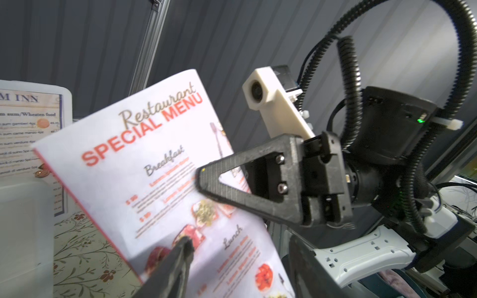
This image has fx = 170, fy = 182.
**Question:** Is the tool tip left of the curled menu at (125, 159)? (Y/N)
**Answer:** N.

